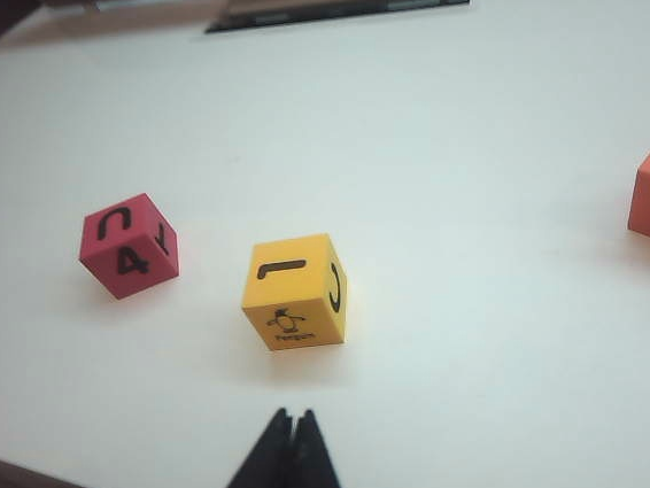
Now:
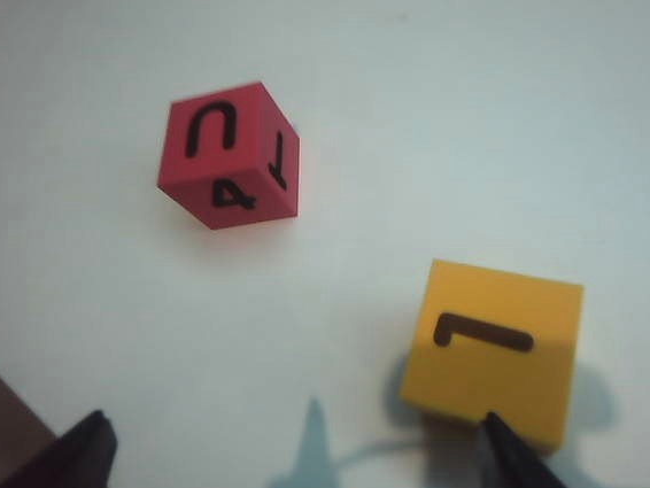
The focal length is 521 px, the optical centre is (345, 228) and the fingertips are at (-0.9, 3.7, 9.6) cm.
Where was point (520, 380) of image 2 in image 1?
[301, 279]
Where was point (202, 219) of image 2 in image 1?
[111, 290]
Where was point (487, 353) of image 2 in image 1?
[284, 274]
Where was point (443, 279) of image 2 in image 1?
[259, 251]
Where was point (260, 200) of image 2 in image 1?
[151, 263]
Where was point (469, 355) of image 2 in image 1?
[275, 278]
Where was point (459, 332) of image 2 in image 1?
[269, 270]
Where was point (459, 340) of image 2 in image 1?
[270, 273]
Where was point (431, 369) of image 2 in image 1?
[256, 290]
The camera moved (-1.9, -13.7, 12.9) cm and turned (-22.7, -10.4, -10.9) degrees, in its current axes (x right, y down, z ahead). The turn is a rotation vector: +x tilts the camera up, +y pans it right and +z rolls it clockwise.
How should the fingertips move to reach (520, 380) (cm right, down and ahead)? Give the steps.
Match in image 1: (301, 279)
Lens distortion: small
Without the rotation = (301, 279) rotated by (22.7, 10.4, 10.9) degrees = (408, 68)
Shift in y = 68 − 380 = -312 px
Pixels from centre = 68 − 228 = -160 px
Depth = (focal length × move down − pixels from centre × move ahead) / shift = (521 × (-13.7) − (-160) × 12.9) / (-312) = (-7137.7 − (-2064)) / (-312) = -5073.7 / (-312) = 16.3 cm
Right of the camera = (x − centre x) × depth / focal length = (520 − 345) × 16.3 / 521 = 5.5 cm
Down from the camera = (y − centre y) × depth / focal length = (380 − 228) × 16.3 / 521 = 4.8 cm
Offset = (right, down, depth) − fingertips = (5.5, 4.8, 16.3) − (-0.9, 3.7, 9.6) = (6.4, 1.1, 6.7) cm
Between the fingers? no
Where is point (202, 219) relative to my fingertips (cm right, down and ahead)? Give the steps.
Match in image 1: (111, 290)
Lens distortion: small
Without the rotation = (111, 290) rotated by (22.7, 10.4, 10.9) degrees = (222, 46)
Shift in y = 46 − 219 = -173 px
Pixels from centre = 46 − 228 = -182 px
Depth = (focal length × move down − pixels from centre × move ahead) / shift = (521 × (-13.7) − (-182) × 12.9) / (-173) = (-7137.7 − (-2347.8)) / (-173) = -4789.9 / (-173) = 27.7 cm
Right of the camera = (x − centre x) × depth / focal length = (202 − 345) × 27.7 / 521 = -7.6 cm
Down from the camera = (y − centre y) × depth / focal length = (219 − 228) × 27.7 / 521 = -0.5 cm
Offset = (right, down, depth) − fingertips = (-7.6, -0.5, 27.7) − (-0.9, 3.7, 9.6) = (-6.7, -4.2, 18.1) cm
Between the fingers? no
